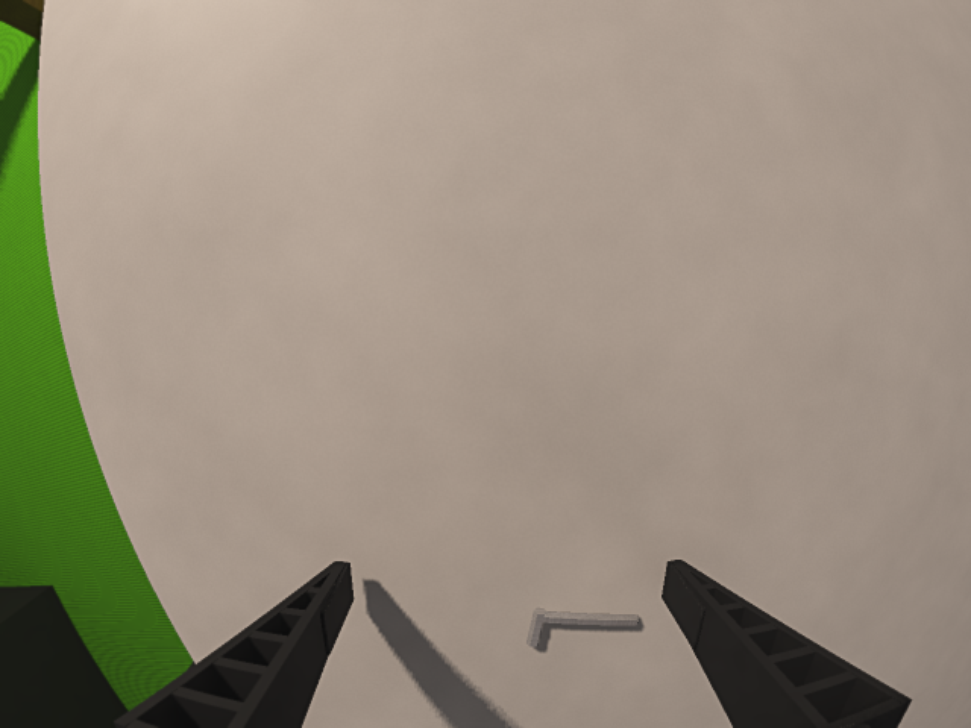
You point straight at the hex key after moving 2.2cm to the right and 1.7cm down.
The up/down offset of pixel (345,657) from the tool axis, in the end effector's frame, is 4.0cm down.
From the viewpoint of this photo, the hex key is 15.5cm away.
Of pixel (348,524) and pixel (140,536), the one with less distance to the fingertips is pixel (348,524).
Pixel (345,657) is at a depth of 16.2cm.
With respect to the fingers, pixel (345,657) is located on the left.
